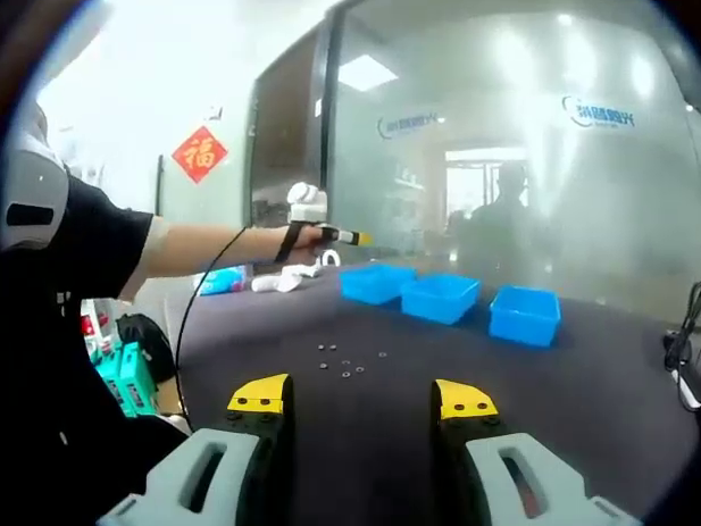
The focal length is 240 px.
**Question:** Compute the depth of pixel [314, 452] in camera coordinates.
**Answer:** 15 centimeters.

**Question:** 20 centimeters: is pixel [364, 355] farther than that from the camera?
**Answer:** Yes.

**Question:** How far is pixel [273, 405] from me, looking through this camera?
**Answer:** 8 centimeters.

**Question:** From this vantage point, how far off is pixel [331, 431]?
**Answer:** 17 centimeters.

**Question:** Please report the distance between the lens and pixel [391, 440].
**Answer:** 16 centimeters.

